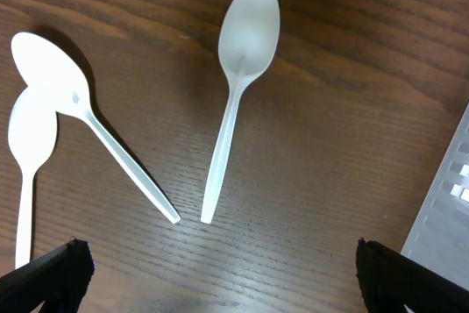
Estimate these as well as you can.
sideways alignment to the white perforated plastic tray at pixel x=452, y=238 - 145 mm right
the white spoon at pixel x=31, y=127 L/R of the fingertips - left
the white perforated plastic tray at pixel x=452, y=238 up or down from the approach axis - down
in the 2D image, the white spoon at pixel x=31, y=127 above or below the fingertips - above
